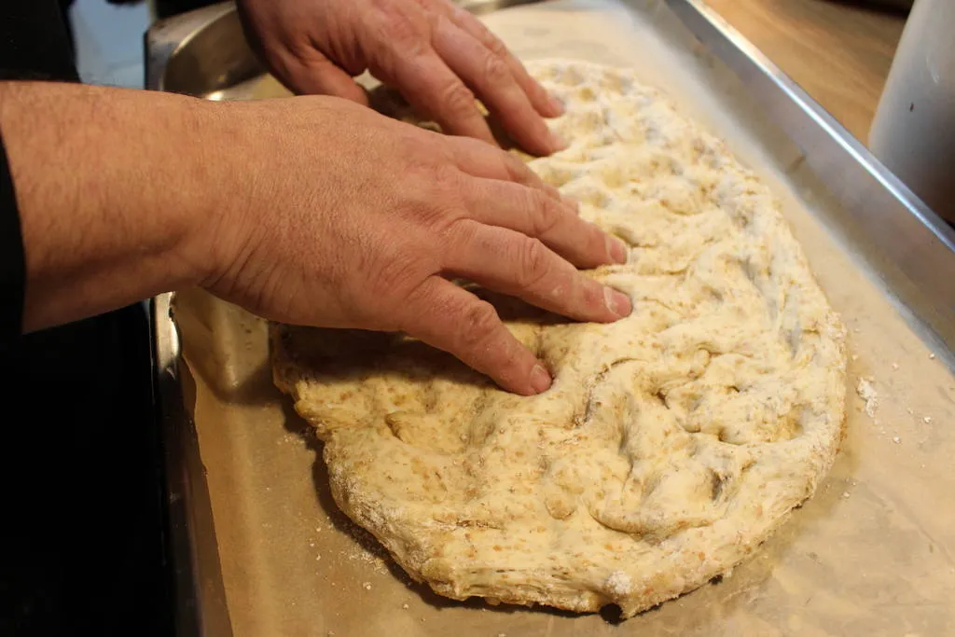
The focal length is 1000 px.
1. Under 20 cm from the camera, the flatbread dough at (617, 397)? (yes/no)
no
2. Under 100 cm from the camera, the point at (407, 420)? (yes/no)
yes
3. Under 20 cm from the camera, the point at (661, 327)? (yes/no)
no
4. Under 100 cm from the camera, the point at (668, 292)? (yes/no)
yes
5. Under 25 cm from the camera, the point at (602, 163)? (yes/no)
no
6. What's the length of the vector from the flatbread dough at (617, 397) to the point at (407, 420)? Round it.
approximately 9 cm
